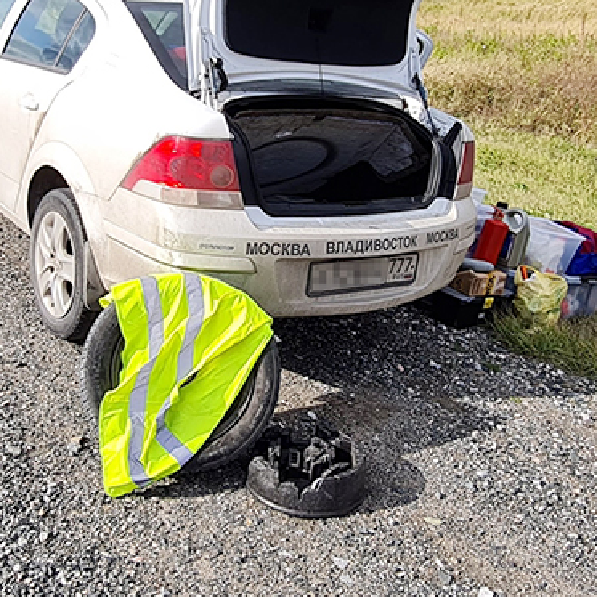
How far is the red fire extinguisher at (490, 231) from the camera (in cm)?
447.7
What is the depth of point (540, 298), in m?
4.215
